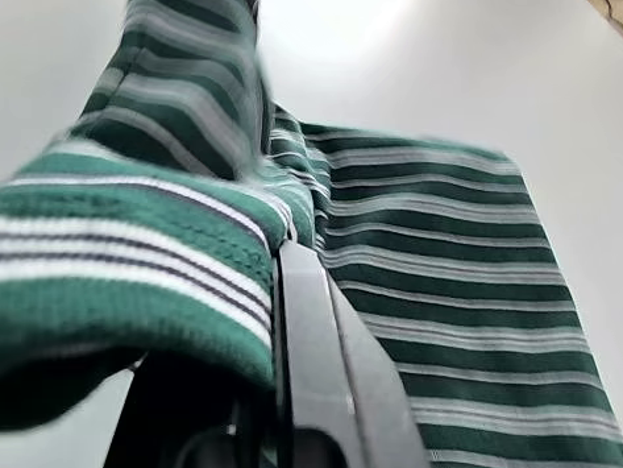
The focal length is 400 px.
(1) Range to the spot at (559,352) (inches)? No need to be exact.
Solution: 8
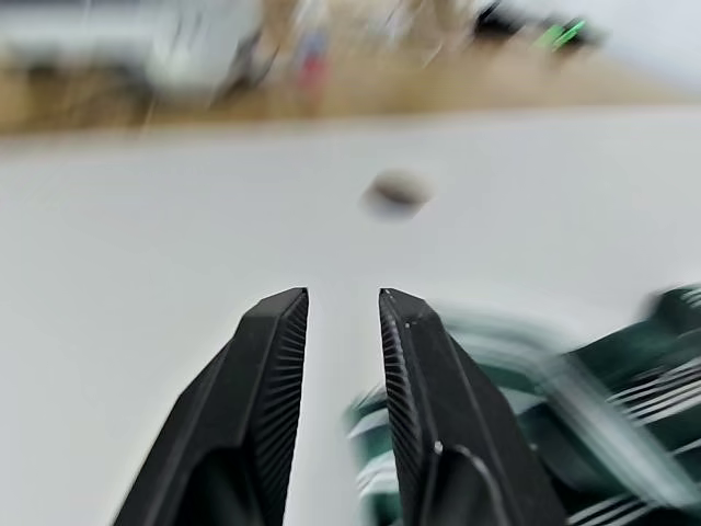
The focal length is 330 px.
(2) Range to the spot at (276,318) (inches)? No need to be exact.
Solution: 3
